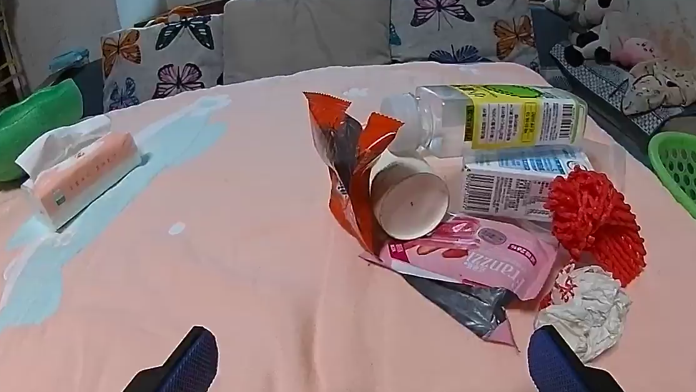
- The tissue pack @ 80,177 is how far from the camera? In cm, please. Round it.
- 37 cm.
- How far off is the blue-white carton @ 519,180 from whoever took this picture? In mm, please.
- 261 mm.
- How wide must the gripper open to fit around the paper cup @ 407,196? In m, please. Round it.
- 0.05 m.
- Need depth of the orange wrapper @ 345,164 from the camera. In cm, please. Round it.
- 23 cm.
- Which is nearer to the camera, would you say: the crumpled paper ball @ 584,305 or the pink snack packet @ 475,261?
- The crumpled paper ball.
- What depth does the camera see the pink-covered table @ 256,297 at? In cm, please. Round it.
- 26 cm.
